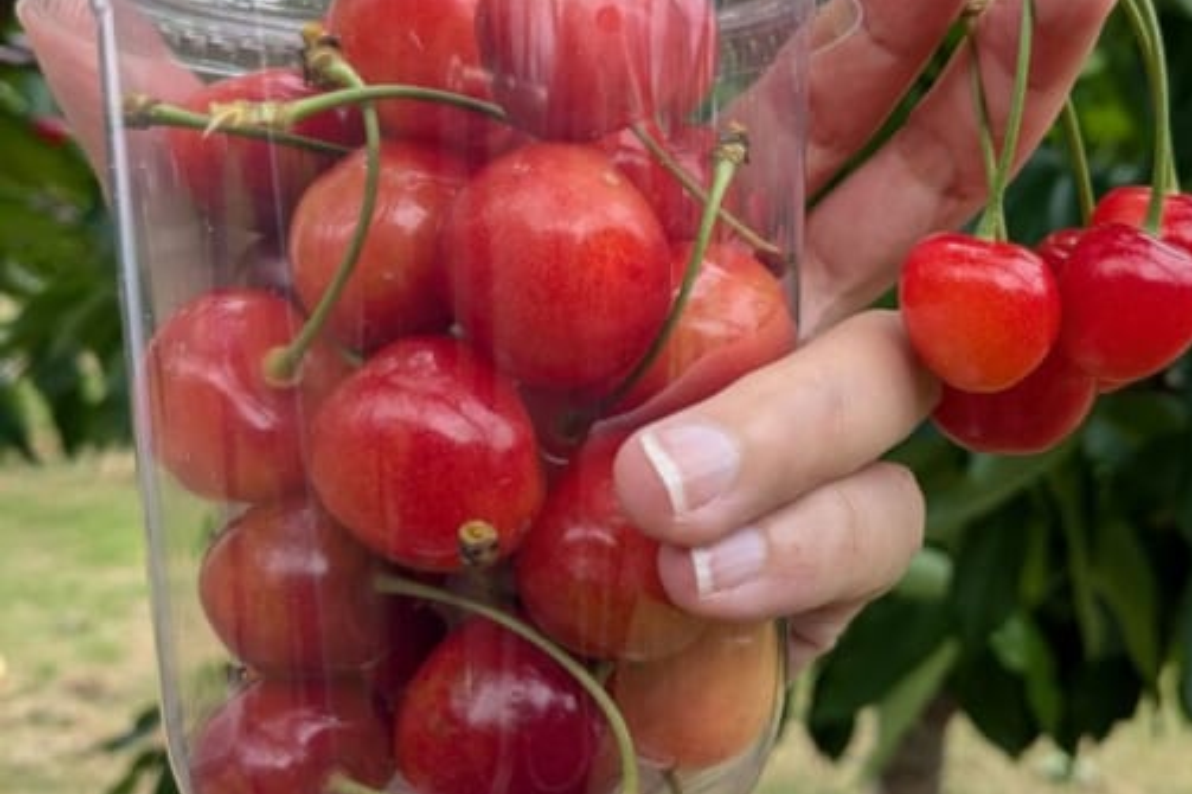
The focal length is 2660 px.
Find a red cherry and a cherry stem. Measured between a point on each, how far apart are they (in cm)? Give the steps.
Red cherry: at (558, 266), depth ≈ 30.3 cm
Cherry stem: at (361, 231), depth ≈ 29.9 cm
Gap in the image plane ≈ 2.2 cm
Depth gap = 30.3 - 29.9 = 0.4 cm
Straight-line distance = √(gap in the image plane² + depth gap²) = √(2.2² + 0.4²) = 2.2 cm
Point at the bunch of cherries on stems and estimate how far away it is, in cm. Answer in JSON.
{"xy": [1069, 276], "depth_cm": 33.7}
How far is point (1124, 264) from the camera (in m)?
0.33
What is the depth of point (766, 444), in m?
0.31
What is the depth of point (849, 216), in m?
0.40
